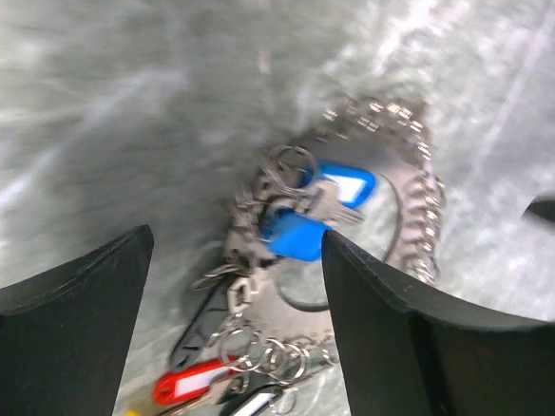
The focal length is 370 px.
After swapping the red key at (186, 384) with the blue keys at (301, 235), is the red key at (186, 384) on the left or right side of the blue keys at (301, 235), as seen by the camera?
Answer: right
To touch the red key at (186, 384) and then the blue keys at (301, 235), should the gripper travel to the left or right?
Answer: right
